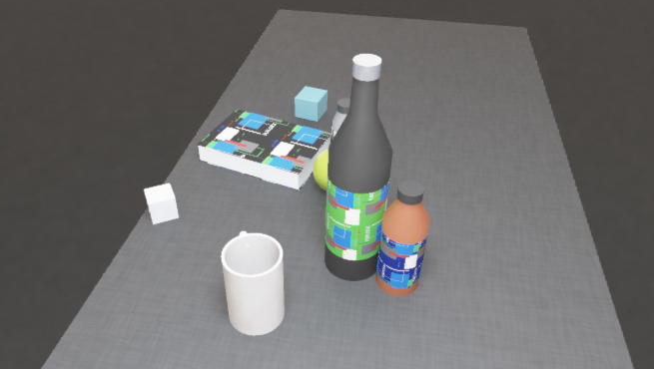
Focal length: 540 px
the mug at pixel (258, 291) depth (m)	0.61
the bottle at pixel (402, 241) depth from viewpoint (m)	0.65
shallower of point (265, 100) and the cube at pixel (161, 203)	cube at pixel (161, 203)
